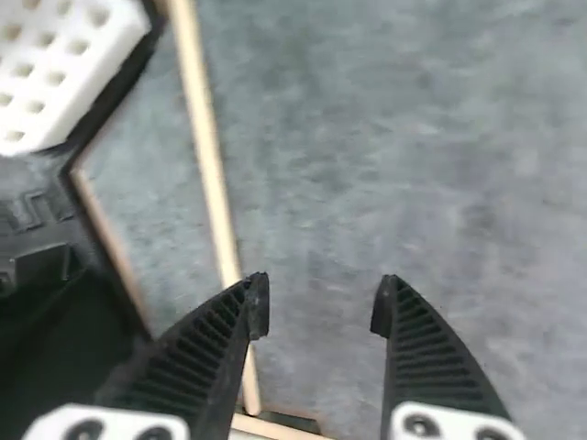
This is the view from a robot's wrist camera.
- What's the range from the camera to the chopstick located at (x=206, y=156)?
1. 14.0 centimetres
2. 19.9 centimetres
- 1. 14.0 centimetres
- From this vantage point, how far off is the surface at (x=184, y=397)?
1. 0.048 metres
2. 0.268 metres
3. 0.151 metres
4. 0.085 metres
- 4. 0.085 metres
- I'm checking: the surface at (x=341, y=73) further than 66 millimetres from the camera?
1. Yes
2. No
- 1. Yes
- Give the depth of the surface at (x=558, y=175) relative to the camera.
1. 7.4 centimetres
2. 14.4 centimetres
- 2. 14.4 centimetres
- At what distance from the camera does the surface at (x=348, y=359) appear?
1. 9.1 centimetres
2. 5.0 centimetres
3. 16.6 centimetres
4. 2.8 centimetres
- 3. 16.6 centimetres
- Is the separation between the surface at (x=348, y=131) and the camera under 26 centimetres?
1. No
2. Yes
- 2. Yes
